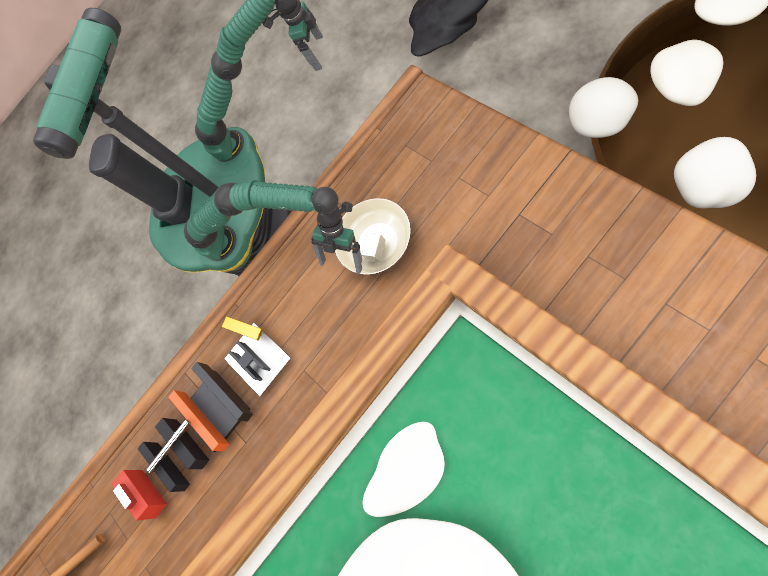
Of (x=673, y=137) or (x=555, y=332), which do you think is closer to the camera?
(x=555, y=332)

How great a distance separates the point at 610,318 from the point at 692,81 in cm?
100.0

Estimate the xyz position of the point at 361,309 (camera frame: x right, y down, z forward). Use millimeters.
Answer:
(-72, 69, 1769)

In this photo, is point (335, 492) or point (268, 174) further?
point (268, 174)

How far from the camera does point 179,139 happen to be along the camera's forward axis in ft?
11.567

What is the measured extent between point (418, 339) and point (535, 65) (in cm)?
189.2

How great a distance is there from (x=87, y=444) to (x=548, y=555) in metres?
2.678

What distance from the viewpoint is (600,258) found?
1562mm

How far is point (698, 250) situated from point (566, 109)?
1419 millimetres

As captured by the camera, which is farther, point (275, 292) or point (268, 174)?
point (268, 174)

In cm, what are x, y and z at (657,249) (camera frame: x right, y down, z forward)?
(75.1, -10.6, 151.7)

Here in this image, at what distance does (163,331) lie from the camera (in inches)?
122.54

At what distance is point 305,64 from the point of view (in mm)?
3346

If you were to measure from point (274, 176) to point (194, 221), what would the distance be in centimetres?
151.3

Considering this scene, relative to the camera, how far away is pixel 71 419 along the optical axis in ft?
10.337

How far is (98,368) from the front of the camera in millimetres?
3194

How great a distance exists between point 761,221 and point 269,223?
197.0 centimetres

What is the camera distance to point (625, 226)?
156.5 cm

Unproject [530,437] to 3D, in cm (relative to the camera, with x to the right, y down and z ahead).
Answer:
(38.0, 38.8, 143.4)

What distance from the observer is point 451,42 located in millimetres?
2874

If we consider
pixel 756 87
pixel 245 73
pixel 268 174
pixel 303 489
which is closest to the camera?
pixel 303 489

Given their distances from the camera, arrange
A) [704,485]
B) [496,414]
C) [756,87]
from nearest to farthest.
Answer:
[704,485]
[496,414]
[756,87]

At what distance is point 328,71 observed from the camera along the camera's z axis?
3267mm
